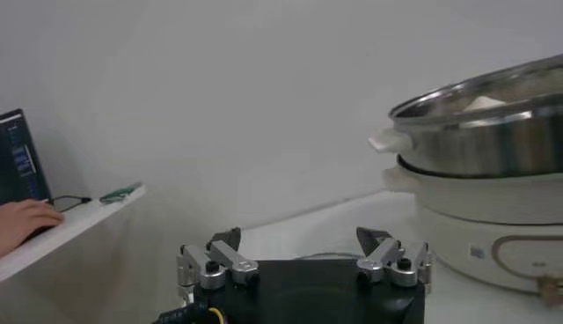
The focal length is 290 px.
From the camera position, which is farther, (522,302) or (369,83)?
(369,83)

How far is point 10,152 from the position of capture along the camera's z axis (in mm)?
654

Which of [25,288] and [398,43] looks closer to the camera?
[398,43]

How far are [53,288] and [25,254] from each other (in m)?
0.60

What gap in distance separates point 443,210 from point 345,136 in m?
0.37

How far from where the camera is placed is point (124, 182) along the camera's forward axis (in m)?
0.76

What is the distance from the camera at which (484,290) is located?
13.49 inches

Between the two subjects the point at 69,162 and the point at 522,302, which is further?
the point at 69,162

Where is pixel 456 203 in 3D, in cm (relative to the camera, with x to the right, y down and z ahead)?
(20.1, 4.6, 33.5)

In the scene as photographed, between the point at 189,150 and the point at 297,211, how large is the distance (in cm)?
31.9

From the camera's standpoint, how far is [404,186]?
393 mm

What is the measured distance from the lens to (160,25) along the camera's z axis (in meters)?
0.67

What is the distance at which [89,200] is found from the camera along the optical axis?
2.329 ft

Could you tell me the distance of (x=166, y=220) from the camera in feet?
2.57

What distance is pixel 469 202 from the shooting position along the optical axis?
320mm

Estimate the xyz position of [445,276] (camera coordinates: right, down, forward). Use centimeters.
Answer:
(21.6, 14.8, 38.3)

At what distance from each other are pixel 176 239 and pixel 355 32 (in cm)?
69.6

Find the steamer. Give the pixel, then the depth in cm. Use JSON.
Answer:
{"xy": [479, 133], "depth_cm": 28.7}
